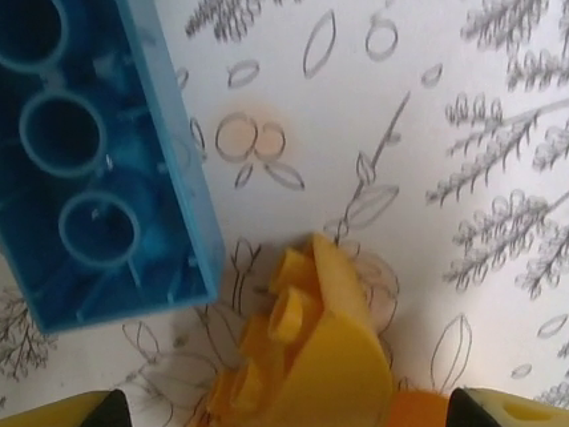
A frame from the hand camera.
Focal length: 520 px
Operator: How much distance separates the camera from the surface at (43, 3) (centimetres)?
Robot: 7.7 cm
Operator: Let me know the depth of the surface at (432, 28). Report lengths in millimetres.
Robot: 94 mm
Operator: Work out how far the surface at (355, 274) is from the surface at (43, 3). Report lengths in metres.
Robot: 0.074 m
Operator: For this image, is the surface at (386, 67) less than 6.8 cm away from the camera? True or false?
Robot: False
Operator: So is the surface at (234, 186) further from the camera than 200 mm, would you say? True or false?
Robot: False
